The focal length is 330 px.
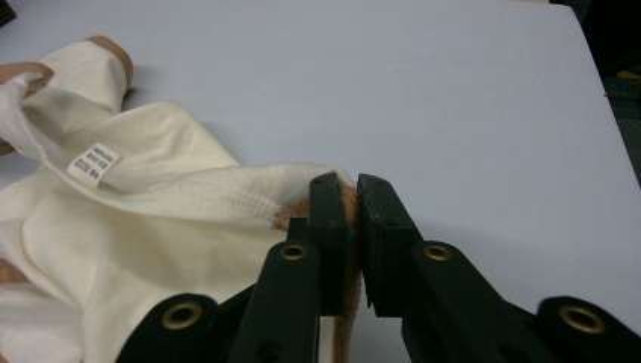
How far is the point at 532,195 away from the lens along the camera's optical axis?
0.177 meters

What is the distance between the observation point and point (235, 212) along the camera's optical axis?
0.154m

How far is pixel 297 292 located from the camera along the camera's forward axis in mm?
59

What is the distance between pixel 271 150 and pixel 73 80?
14.8 cm

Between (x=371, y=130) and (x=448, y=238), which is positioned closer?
(x=448, y=238)

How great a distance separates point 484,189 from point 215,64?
0.233 m

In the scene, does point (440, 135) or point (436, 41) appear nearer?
point (440, 135)

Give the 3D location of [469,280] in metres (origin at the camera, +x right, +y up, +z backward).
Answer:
(0.029, -0.019, -0.062)

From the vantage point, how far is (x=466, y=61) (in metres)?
0.251

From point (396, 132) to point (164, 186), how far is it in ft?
0.468

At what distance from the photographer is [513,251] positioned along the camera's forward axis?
0.527 feet

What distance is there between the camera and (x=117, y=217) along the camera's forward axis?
0.538ft

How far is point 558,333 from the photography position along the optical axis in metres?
0.053

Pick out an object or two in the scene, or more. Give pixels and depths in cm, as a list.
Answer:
- small white label [94,161]: 18.1 cm
- cream garment [157,227]: 16.3 cm

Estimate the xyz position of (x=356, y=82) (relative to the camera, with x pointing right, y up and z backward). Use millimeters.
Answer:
(28, 75, -249)

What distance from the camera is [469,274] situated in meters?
0.064

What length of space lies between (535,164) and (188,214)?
19.3cm

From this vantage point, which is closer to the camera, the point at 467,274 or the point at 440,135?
the point at 467,274
